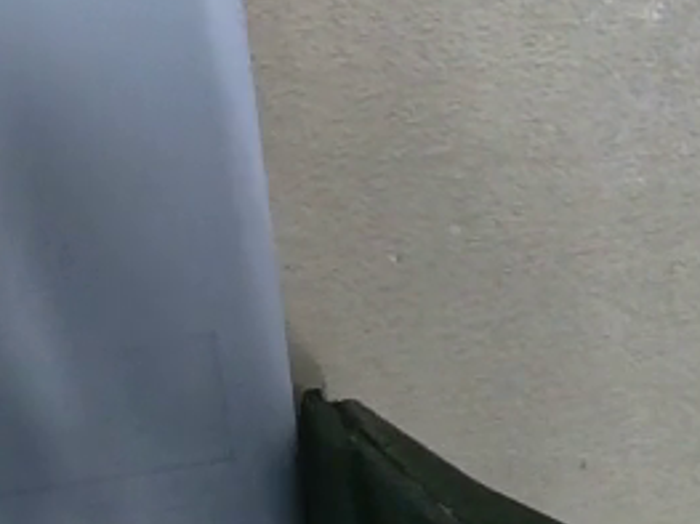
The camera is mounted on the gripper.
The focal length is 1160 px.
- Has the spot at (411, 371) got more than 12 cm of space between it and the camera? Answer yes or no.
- Yes
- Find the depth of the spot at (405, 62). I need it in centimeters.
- 14.0 cm
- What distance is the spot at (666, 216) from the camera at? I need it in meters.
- 0.157 m
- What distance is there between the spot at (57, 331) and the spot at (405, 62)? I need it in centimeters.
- 5.2 cm
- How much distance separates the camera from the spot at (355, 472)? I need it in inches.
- 4.7 in
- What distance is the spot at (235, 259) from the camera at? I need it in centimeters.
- 12.1 cm
